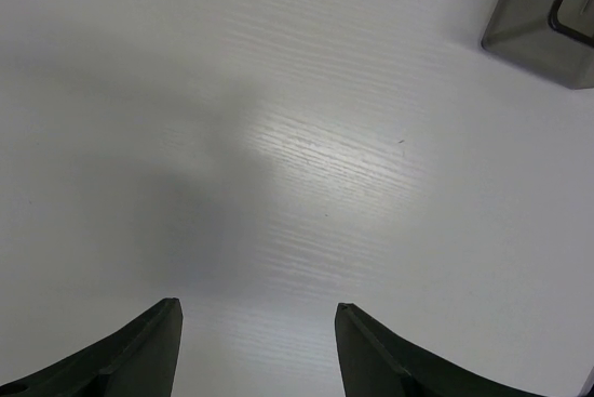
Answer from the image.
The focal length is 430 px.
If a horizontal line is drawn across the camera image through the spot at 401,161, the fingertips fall below it.
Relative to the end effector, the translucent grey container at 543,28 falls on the right.
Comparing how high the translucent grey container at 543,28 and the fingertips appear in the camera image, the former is higher.
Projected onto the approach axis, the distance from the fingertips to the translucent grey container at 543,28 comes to 12.1 centimeters.
